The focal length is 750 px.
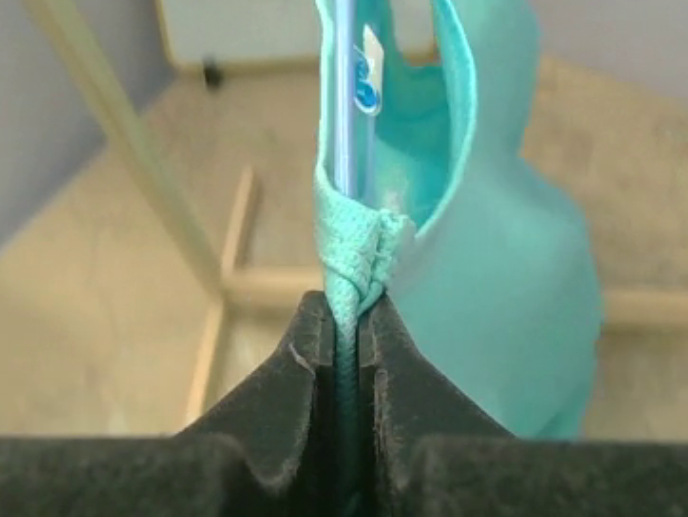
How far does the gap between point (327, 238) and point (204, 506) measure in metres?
0.099

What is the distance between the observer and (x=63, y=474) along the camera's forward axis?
3.4 centimetres

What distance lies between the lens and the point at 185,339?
0.673m

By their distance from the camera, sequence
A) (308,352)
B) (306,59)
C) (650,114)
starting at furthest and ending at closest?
(306,59), (650,114), (308,352)

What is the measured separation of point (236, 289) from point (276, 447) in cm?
58.0

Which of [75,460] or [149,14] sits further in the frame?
[149,14]

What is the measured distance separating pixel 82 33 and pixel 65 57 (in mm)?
16

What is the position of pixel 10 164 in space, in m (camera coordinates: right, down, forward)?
(-0.339, -0.096, 0.756)

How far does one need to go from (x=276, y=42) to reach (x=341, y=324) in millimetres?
731

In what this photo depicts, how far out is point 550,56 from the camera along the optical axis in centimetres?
79.2

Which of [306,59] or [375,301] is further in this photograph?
[306,59]

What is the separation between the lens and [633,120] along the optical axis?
731mm

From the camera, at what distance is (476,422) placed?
8.5 centimetres

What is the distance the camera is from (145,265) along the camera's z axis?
0.723 metres

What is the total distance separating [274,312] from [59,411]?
204 millimetres

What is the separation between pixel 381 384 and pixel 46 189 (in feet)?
2.583

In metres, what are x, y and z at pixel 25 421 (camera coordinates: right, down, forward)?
(-0.277, 0.141, 0.655)

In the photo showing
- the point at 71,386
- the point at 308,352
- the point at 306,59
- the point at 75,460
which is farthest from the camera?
the point at 306,59

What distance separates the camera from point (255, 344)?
65.9 cm

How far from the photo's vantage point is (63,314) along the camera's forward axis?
27.85 inches

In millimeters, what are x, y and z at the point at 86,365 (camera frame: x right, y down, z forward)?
(-231, 96, 674)

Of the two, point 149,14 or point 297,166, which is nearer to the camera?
point 297,166

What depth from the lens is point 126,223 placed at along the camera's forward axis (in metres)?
0.754
